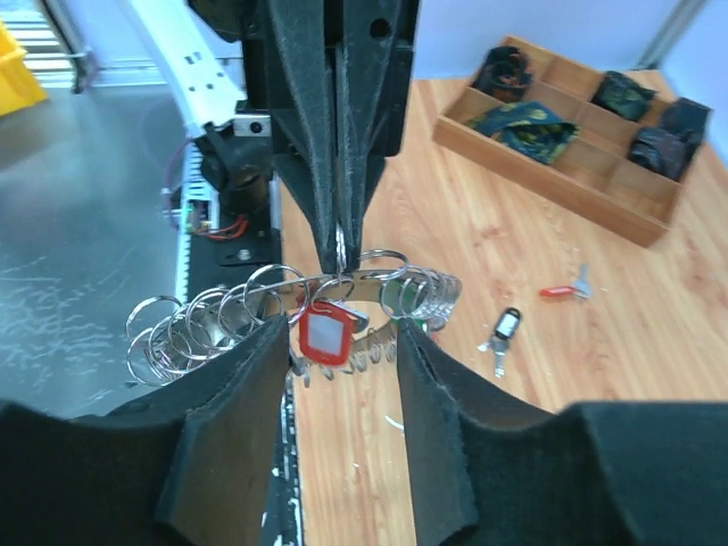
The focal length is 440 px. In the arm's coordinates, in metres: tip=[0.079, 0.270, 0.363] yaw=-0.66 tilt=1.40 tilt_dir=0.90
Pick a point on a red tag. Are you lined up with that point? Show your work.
Red tag: pixel (327, 324)
Spot straight below the gripper: (339, 340)
Gap right in the picture ≈ -0.004 m
Gap up in the picture ≈ 0.006 m
Picture right, in the arm's axes = (cos(yaw), sin(yaw)) = (cos(-0.66), sin(-0.66)) = (0.790, -0.613)
Picture up, in the arm's axes = (-sin(yaw), cos(yaw)) = (0.613, 0.790)
Move = gap right × picture right + gap up × picture up = -0.004 × (0.790, -0.613) + 0.006 × (0.613, 0.790) = (0.001, 0.007) m
New position = tip + move = (0.079, 0.270) + (0.001, 0.007) = (0.080, 0.277) m
Distance to move = √(0.001² + 0.007²) = 0.007 m
Lined up (within 0.02 m)? 0.007 < 0.02, so yes
